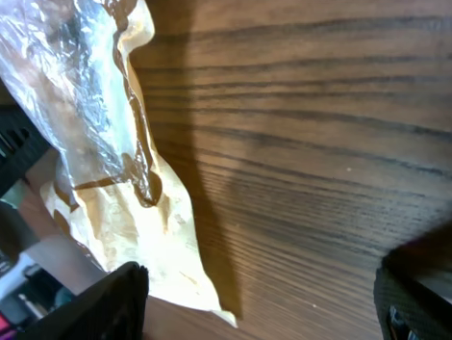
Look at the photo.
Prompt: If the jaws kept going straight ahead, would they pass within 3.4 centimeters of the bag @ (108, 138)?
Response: No.

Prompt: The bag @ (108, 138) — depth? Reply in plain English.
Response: 12.3 centimeters, roughly.

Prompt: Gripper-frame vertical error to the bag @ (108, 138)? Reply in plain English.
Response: It's 3.0 centimeters up.

